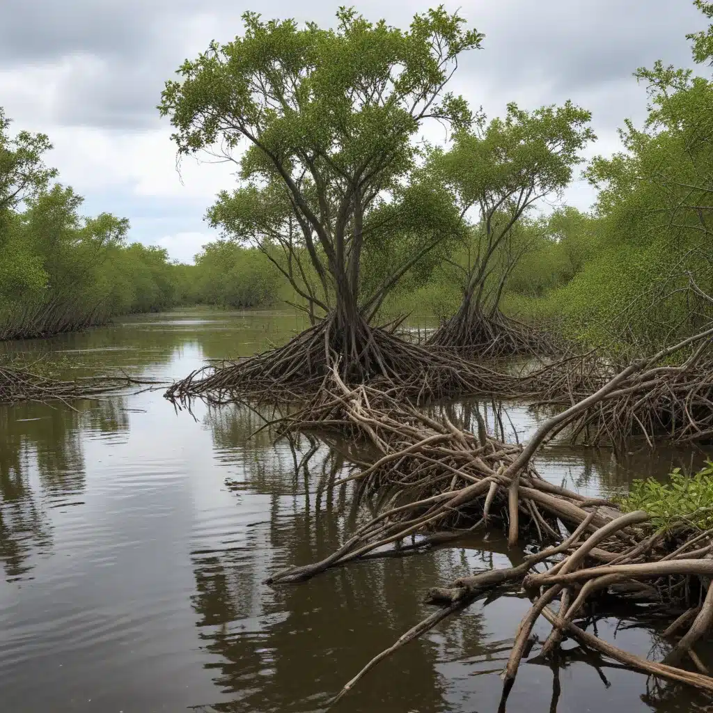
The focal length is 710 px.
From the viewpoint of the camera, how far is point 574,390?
11305 millimetres

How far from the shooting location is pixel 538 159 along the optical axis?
20422 mm

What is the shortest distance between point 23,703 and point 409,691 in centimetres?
183

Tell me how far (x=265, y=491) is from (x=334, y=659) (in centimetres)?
369

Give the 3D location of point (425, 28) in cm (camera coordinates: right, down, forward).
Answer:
(129, -609, 1325)

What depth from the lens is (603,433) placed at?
9.52 metres

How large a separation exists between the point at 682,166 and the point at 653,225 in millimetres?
1303

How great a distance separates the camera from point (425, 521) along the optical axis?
4.89m

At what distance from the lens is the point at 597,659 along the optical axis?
3.58 metres

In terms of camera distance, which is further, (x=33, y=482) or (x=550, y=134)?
(x=550, y=134)

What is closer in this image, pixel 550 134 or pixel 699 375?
pixel 699 375

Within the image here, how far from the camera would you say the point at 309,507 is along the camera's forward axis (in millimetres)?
6754

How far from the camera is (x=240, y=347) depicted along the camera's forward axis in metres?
28.5

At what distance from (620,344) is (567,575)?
6.61 metres

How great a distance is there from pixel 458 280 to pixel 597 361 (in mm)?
15813

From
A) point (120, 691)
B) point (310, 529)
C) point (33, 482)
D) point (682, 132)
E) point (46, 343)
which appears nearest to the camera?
point (120, 691)

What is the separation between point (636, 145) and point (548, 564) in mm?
17968

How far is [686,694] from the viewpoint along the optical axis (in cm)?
329

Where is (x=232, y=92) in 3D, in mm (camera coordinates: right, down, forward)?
(-2304, -4913, 13297)

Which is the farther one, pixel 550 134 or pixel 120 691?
pixel 550 134

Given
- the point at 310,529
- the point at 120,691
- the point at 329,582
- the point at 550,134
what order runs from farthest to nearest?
the point at 550,134, the point at 310,529, the point at 329,582, the point at 120,691

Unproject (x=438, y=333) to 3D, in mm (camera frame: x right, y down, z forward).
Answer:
(2660, -758, 23188)

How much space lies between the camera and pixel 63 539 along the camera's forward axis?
5859 mm
